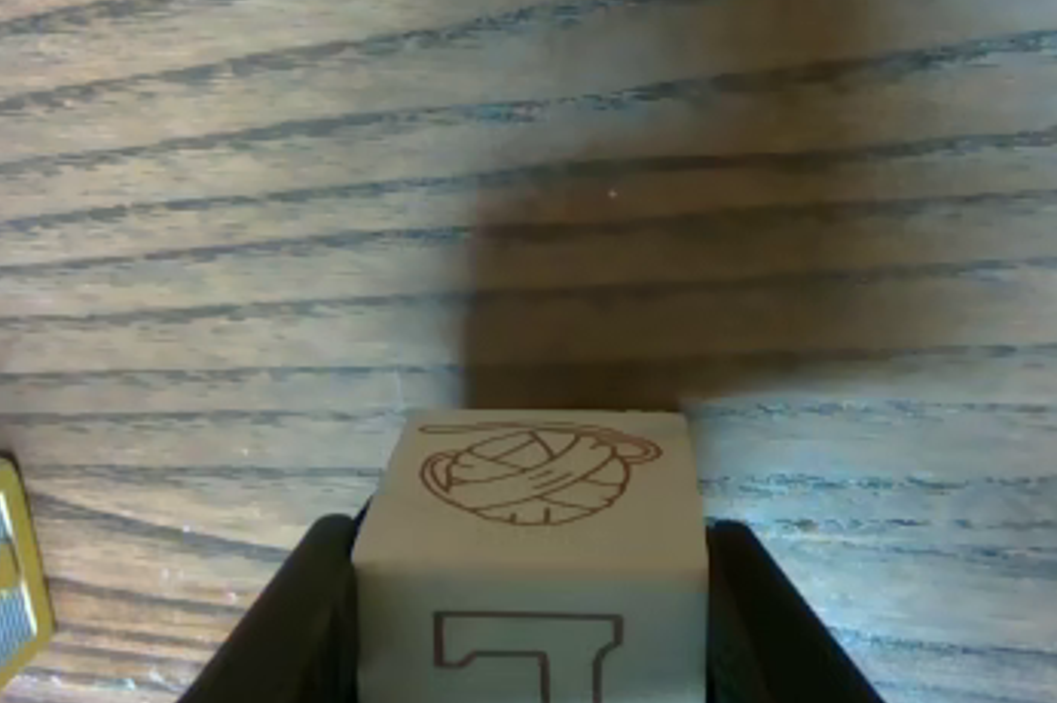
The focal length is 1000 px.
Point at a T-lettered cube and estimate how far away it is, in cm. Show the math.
Pixel: (530, 554)
Edge pixels: (358, 588), (707, 588)
Apparent size = 707 − 358 = 349 px
True size ≈ 2.8 cm
Distance = focal length × true size ÷ apparent size = 1000 × 2.8 ÷ 349 = 8.0 cm
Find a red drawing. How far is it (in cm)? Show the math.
Pixel: (536, 475)
Edge pixels: (420, 473), (630, 473)
Apparent size = 630 − 420 = 210 px
True size ≈ 2.0 cm
Distance = focal length × true size ÷ apparent size = 1000 × 2.0 ÷ 210 = 9.5 cm
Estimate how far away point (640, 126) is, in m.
0.11
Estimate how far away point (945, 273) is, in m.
0.11
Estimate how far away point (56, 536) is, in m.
0.14
